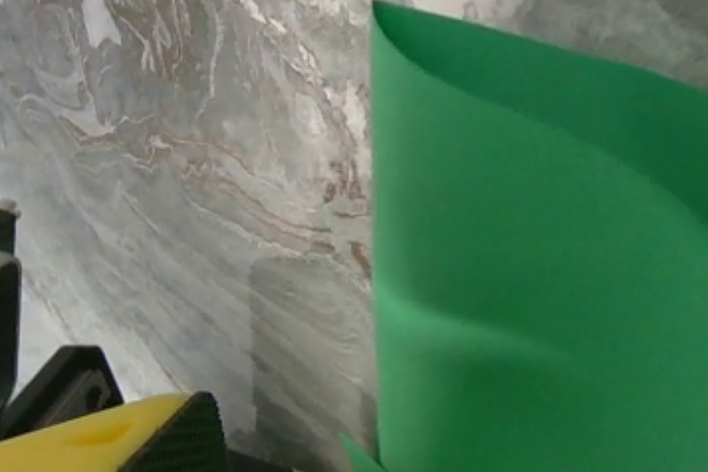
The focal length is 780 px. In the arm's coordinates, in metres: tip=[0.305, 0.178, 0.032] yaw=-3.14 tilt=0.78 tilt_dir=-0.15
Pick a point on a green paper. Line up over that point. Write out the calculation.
Green paper: at (609, 244)
Going straight down, the gripper lands at: (567, 357)
Offset right in the picture ≈ 0.006 m
Offset up in the picture ≈ 0.019 m
Picture right, in the arm's axes = (cos(yaw), sin(yaw)) = (cos(-3.14), sin(-3.14)) = (-1.000, -0.002)
Picture up, in the arm's axes = (-sin(yaw), cos(yaw)) = (0.002, -1.000)
Move = offset right * picture right + offset up * picture up = 0.006 * (-1.000, -0.002) + 0.019 * (0.002, -1.000) = (-0.006, -0.019) m
New position = tip + move = (0.305, 0.178) + (-0.006, -0.019) = (0.299, 0.159) m
Length of the move = sqrt((-0.006)^2 + (-0.019)^2) = 0.01992 m
Lined up before the move (within 0.02 m)? 0.01992 < 0.02, so yes
